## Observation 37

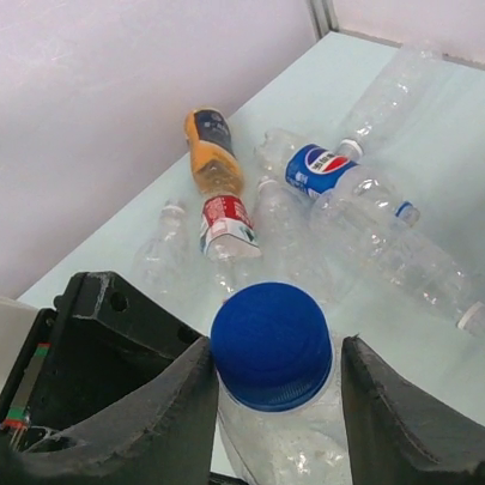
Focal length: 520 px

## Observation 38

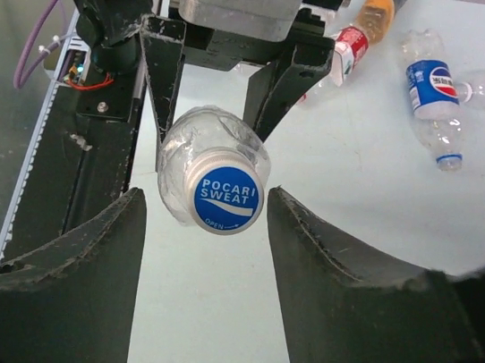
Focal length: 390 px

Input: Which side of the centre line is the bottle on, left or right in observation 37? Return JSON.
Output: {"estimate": "right"}
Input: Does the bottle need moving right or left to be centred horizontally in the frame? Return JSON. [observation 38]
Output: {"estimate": "left"}
